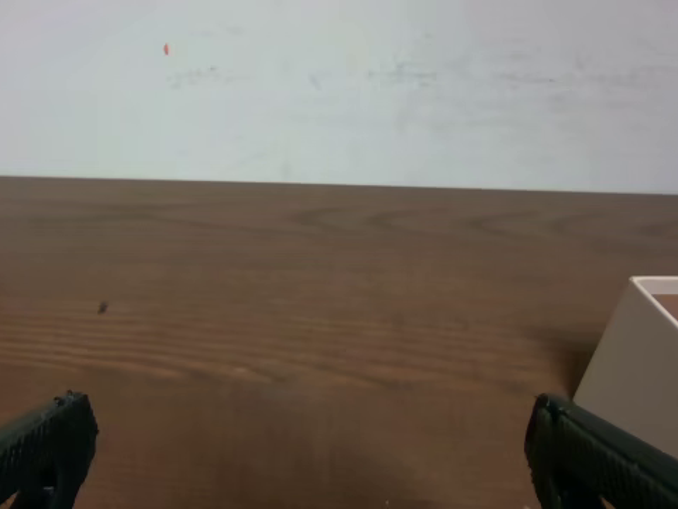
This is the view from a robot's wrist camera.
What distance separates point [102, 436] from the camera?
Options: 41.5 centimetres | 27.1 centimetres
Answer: 27.1 centimetres
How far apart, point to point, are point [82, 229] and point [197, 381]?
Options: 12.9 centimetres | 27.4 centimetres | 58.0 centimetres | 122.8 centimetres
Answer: 27.4 centimetres
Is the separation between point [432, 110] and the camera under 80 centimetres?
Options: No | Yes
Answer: Yes
